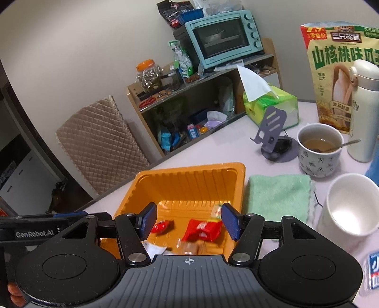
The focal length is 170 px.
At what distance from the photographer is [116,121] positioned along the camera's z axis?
0.916 m

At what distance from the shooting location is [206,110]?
43.32 inches

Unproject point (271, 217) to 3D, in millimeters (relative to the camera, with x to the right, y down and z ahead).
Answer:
(114, 74, 220)

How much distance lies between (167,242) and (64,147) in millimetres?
949

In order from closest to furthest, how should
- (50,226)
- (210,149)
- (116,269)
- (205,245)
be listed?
1. (116,269)
2. (50,226)
3. (205,245)
4. (210,149)

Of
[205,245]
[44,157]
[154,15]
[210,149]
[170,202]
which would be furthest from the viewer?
[44,157]

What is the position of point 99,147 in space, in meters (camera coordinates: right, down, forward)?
(-0.530, -0.099, 0.952)

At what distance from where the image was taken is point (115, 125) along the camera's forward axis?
926 mm

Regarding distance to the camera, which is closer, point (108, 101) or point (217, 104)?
point (108, 101)

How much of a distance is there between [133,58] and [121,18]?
32.0 centimetres

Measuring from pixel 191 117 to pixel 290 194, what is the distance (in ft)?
3.193

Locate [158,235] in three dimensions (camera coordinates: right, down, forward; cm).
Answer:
(-5.6, 13.1, 30.2)

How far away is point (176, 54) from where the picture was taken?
0.918 metres

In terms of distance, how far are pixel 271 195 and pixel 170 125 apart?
1.021 metres

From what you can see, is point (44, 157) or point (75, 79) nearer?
point (75, 79)

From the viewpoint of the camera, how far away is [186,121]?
46.18 inches

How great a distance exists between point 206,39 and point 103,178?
1039mm

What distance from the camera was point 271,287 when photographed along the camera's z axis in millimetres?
40

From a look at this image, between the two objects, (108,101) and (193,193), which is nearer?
(193,193)

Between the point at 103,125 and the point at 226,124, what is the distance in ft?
2.399

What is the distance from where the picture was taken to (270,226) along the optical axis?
82mm

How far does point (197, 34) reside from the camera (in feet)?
2.474

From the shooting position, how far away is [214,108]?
1.129 m
